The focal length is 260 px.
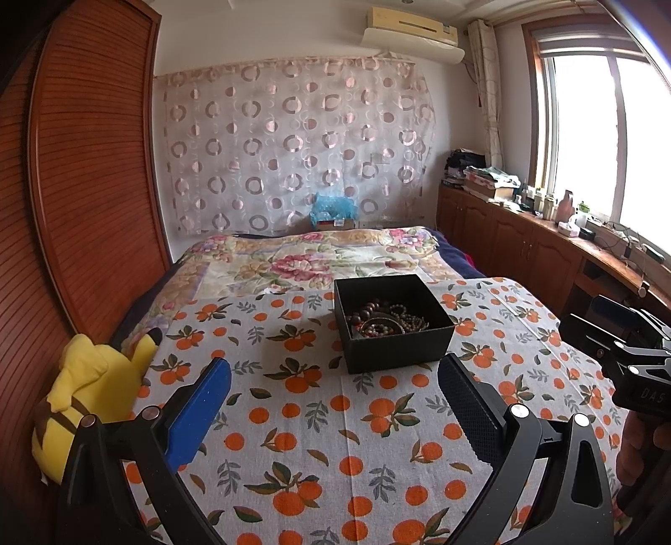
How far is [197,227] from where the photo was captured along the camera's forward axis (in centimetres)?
196.0

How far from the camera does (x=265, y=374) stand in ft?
0.941

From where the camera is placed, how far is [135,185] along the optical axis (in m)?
0.804

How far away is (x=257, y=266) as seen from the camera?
118.0 centimetres

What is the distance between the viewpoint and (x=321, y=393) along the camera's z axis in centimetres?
26.7

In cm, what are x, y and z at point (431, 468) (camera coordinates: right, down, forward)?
(9.0, 17.0, 18.3)

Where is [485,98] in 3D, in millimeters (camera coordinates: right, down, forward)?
(1240, -1541, 1431)

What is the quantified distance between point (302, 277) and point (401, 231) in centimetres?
75.7

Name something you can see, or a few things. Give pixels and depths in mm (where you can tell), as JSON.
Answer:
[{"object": "yellow soft toy", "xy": [88, 403]}, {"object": "window", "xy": [587, 138]}, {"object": "black box", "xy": [394, 323], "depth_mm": 324}]

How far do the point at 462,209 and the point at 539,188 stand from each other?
27.35 inches

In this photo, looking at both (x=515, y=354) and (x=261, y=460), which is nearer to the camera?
(x=261, y=460)

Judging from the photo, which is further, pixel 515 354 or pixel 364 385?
pixel 515 354

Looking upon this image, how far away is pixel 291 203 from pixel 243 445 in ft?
6.620

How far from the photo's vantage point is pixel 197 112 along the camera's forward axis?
148.3cm

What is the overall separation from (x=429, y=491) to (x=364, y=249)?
122.9 centimetres

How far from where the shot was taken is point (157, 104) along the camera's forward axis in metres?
1.341

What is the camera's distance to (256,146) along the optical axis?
1738 mm

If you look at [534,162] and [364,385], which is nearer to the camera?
[364,385]
